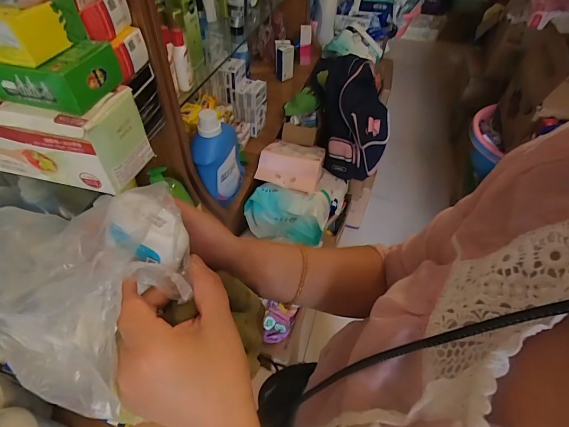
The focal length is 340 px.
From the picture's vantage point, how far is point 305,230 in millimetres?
1114

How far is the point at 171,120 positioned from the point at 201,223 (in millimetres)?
545

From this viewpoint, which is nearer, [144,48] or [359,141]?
[144,48]

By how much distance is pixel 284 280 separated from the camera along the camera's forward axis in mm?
328

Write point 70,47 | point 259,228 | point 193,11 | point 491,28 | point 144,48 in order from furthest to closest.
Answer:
point 491,28
point 259,228
point 193,11
point 144,48
point 70,47

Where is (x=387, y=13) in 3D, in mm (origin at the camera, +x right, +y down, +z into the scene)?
(585, -1137, 1911)

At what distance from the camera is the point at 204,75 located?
1181 millimetres

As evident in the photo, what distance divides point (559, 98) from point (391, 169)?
2.857ft

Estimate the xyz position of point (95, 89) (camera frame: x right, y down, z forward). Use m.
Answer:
(-0.265, -0.174, 0.476)

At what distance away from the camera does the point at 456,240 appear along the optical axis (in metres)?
0.24

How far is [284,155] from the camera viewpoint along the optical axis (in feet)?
3.82

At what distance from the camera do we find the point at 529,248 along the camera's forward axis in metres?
0.18

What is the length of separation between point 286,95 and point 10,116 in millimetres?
1258

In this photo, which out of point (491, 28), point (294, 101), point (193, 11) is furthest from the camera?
point (491, 28)

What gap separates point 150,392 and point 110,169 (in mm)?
435

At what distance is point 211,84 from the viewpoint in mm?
1185

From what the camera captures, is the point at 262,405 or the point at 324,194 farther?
the point at 324,194

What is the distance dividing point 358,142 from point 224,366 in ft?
3.55

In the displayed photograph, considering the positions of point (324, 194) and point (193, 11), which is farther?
point (324, 194)

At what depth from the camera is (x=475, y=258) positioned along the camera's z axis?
21.8 cm

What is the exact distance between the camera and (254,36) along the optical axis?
1524 mm

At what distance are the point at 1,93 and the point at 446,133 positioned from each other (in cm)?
217.5

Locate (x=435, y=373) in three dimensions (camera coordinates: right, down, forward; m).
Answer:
(0.084, 0.089, 0.189)
